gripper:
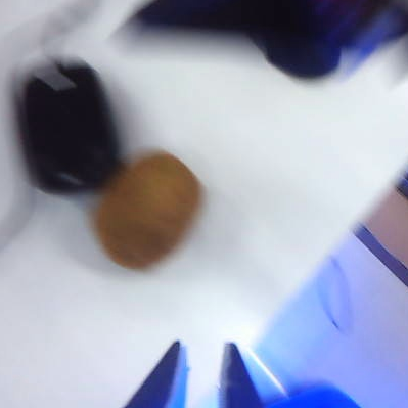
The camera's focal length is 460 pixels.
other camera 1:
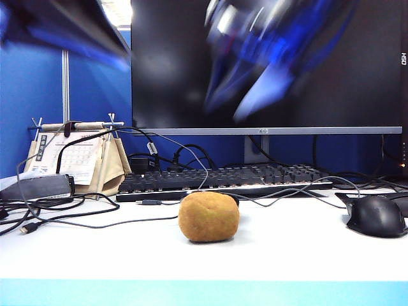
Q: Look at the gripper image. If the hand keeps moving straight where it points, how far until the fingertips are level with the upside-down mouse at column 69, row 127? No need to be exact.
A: 189 mm
